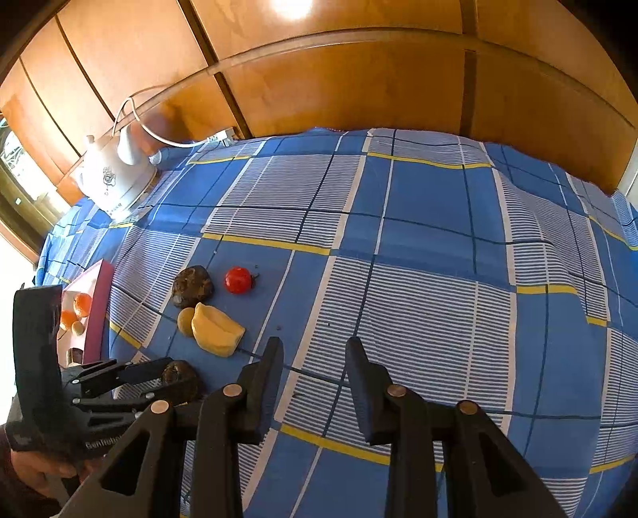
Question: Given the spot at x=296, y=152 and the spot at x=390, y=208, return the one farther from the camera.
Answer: The spot at x=296, y=152.

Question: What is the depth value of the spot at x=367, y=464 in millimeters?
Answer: Approximately 133 mm.

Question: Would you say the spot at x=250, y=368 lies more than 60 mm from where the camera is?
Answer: Yes.

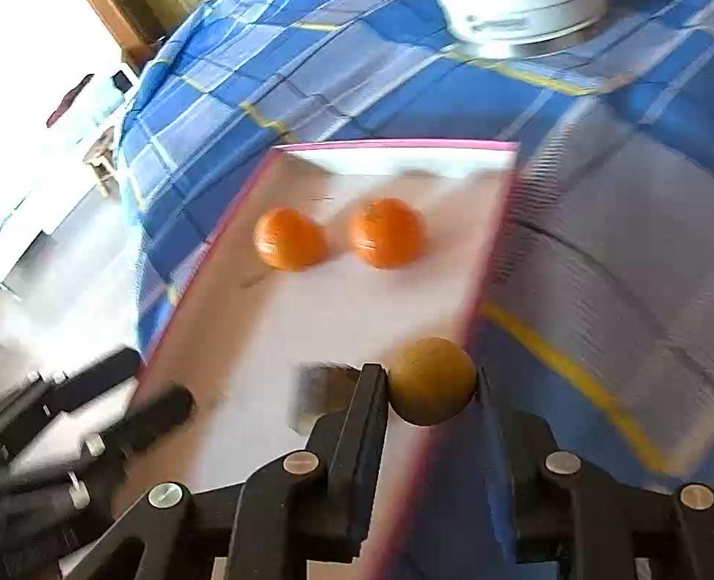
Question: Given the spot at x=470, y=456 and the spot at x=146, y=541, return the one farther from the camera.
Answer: The spot at x=470, y=456.

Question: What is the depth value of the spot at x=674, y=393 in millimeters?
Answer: Approximately 159 mm.

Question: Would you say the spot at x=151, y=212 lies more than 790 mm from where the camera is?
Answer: No.

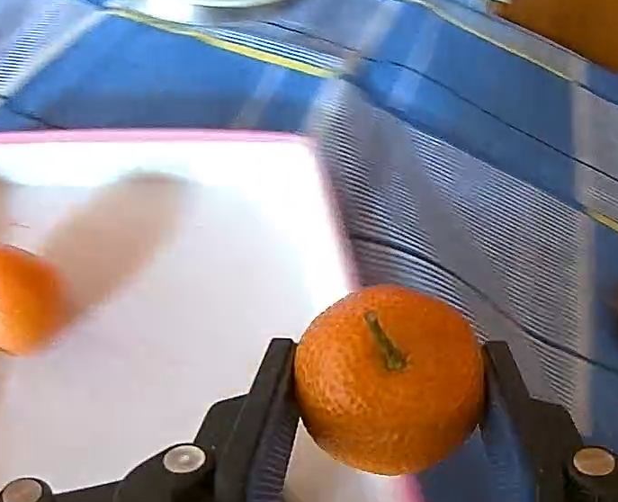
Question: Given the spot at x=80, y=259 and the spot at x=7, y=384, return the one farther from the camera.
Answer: The spot at x=80, y=259.

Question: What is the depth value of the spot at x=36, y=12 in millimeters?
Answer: Approximately 319 mm.

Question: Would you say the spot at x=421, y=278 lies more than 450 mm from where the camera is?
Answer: No.

